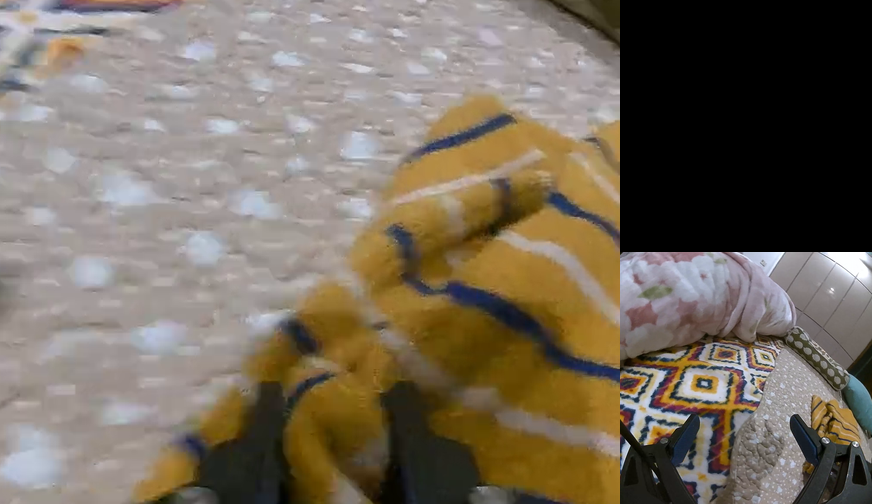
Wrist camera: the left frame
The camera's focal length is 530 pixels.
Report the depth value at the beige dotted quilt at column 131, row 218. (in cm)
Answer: 17 centimetres.
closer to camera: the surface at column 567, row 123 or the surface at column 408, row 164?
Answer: The surface at column 408, row 164.
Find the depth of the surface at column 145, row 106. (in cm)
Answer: 21 centimetres.
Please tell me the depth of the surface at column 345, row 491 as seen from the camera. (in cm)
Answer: 9 centimetres.
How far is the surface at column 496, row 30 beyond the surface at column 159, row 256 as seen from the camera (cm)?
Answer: 17 centimetres.
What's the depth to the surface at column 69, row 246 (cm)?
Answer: 16 centimetres.
